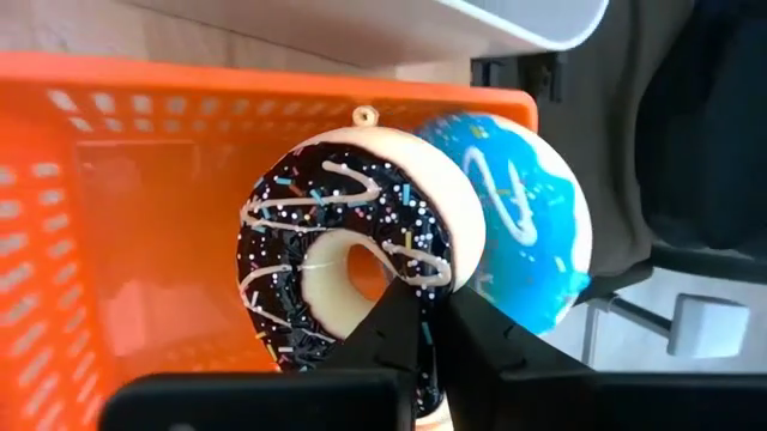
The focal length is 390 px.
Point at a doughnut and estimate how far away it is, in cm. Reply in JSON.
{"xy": [531, 277], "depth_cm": 10.7}
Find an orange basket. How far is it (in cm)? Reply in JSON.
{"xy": [142, 143], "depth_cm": 12.2}
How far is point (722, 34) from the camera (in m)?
0.42
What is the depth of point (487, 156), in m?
0.11
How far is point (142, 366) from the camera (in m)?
0.13
